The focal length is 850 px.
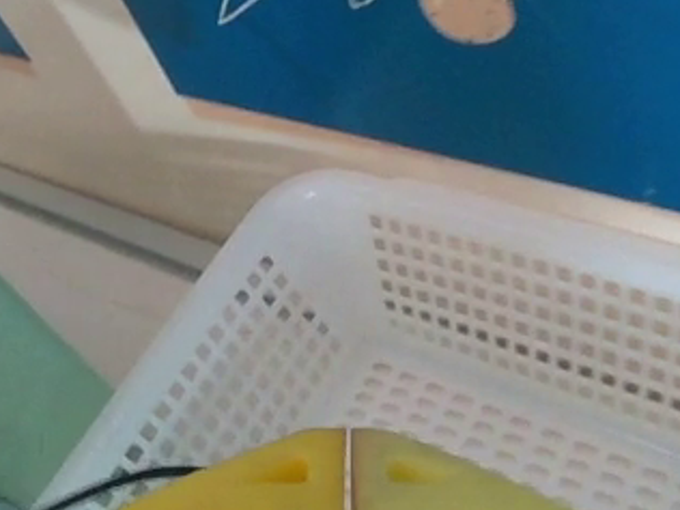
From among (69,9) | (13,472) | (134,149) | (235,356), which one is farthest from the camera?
(134,149)

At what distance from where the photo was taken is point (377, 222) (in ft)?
1.328

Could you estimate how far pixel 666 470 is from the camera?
381mm

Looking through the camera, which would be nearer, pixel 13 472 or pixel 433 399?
pixel 13 472

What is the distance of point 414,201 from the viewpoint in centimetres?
38.6

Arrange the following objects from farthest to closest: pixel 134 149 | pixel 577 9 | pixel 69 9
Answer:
pixel 134 149, pixel 69 9, pixel 577 9

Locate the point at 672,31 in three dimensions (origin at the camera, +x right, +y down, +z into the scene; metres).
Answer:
(0.100, -0.067, 0.249)

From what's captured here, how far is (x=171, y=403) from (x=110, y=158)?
245 mm

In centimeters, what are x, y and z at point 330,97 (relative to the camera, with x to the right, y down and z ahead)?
(-0.4, -7.1, 37.6)

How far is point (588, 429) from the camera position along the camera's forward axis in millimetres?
401

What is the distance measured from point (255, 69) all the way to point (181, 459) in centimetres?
17.8

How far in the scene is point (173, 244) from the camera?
58.2cm

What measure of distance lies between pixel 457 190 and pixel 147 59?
178 mm

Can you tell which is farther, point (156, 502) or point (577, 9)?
point (577, 9)

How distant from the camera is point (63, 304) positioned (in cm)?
57.8

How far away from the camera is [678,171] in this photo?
11.72 inches

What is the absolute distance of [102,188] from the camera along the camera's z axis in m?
0.622

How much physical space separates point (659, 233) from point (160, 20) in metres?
0.243

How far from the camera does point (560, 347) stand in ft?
1.280

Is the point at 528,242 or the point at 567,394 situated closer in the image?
the point at 528,242

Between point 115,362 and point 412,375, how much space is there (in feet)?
0.648

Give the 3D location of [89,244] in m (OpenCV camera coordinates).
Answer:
(-0.179, -0.009, 0.605)
